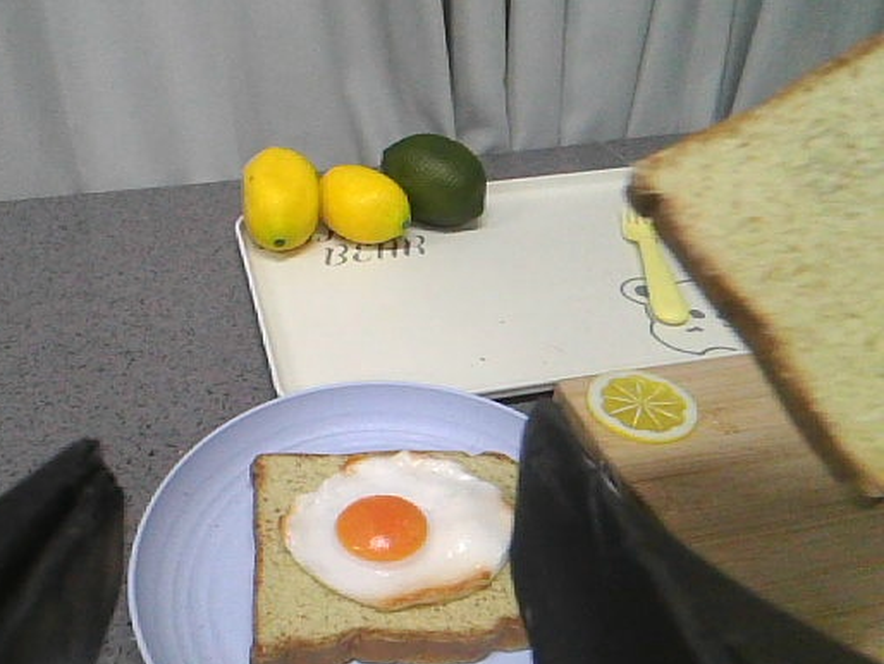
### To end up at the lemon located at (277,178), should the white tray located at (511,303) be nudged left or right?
left

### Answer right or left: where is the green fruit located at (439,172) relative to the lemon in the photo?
right

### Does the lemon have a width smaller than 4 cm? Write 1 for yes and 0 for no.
0

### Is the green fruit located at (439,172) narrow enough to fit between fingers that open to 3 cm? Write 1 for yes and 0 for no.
0

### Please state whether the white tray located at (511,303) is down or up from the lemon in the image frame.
down

